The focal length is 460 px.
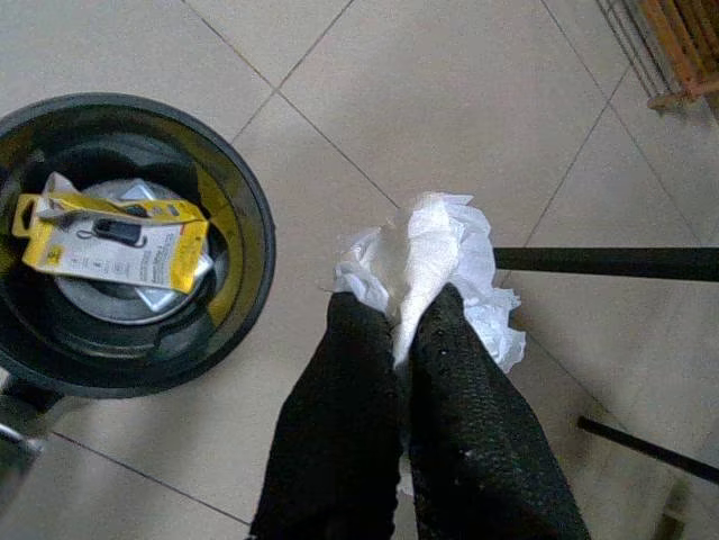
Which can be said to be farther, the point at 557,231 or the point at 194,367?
the point at 557,231

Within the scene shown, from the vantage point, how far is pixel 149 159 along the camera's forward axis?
0.49 metres

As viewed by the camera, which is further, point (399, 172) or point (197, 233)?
point (399, 172)

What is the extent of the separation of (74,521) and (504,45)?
3.240ft

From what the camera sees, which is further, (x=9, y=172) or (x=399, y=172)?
(x=399, y=172)

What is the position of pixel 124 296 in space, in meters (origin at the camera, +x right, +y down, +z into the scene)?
(-0.275, 0.037, 0.523)

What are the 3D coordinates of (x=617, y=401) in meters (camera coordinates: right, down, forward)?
(0.582, 0.306, 1.003)

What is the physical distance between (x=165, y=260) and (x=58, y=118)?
0.656ft

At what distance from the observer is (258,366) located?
644 millimetres

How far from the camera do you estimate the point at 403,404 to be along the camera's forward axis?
0.07 m

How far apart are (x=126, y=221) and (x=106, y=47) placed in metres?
0.23

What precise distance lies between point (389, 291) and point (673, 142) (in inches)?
48.73

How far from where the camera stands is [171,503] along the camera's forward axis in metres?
0.60

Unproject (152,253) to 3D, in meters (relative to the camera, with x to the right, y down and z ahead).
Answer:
(-0.238, -0.013, 0.517)

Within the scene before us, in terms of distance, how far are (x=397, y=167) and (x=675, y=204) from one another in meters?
0.76

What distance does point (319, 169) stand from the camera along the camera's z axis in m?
0.68

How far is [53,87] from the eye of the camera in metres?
0.53

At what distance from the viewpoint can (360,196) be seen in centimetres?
70.9

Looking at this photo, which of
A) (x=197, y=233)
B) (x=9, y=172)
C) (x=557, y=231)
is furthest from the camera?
(x=557, y=231)

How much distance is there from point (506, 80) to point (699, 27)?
440 millimetres

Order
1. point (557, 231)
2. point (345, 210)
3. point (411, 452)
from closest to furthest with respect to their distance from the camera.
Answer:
point (411, 452), point (345, 210), point (557, 231)

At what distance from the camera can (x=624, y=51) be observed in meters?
0.95

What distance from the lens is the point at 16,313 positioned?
40.8 centimetres
